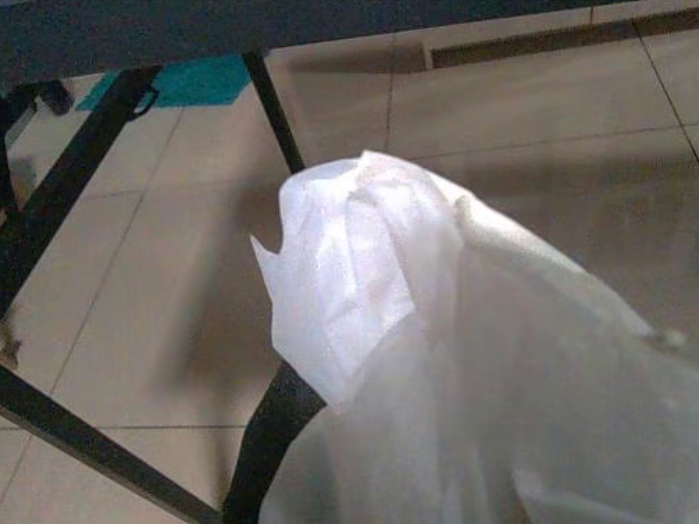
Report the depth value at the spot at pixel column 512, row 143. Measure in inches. 42.2 inches
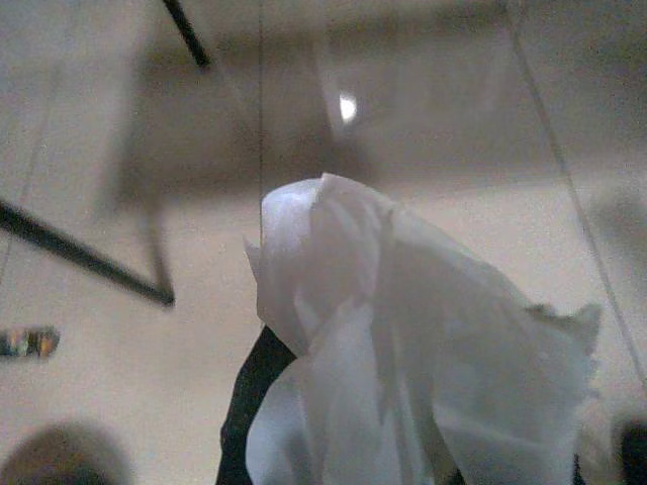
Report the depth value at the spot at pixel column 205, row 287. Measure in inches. 27.4 inches
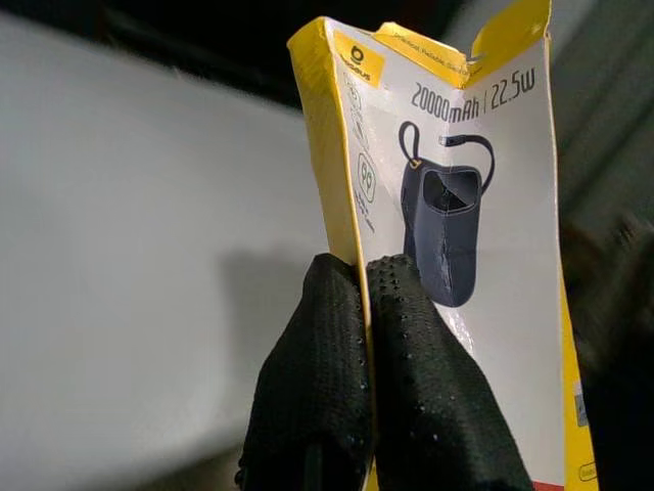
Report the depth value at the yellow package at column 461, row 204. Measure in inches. 5.5 inches
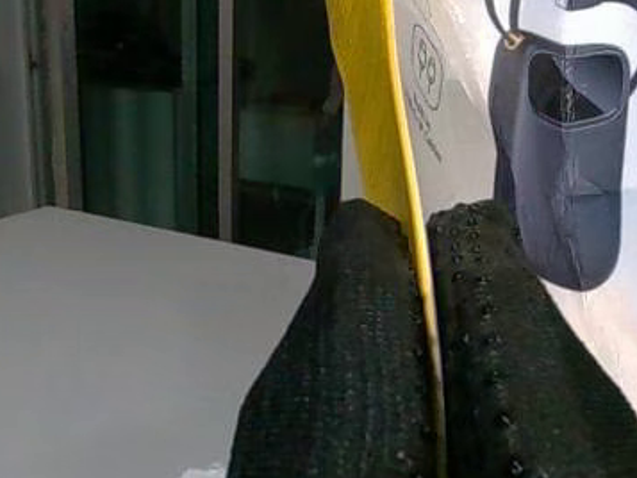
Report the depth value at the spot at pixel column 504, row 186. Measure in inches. 5.3 inches
